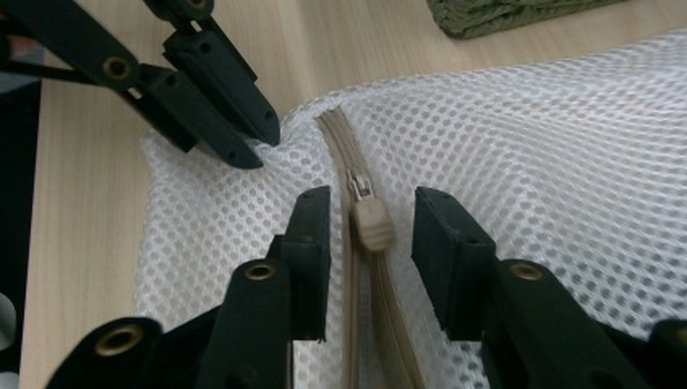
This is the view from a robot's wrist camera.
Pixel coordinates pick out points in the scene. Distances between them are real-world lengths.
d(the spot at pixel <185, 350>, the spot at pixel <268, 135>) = 6.3 cm.
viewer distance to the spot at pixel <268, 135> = 10.4 cm.
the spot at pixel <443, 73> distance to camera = 13.9 cm.
